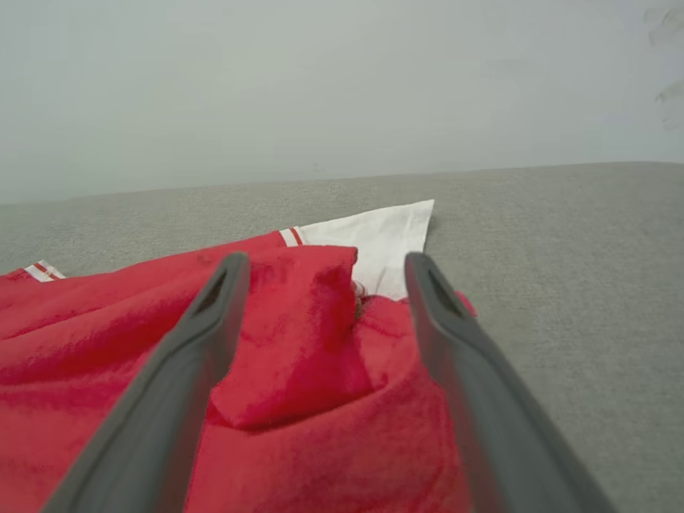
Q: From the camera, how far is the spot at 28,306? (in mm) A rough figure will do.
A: 268
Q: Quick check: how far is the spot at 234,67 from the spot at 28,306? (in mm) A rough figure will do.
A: 395
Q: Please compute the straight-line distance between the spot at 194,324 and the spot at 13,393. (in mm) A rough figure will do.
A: 216
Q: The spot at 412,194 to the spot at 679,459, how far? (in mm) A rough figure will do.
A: 268
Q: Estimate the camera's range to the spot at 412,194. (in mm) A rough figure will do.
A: 382
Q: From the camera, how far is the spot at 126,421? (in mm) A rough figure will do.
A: 62
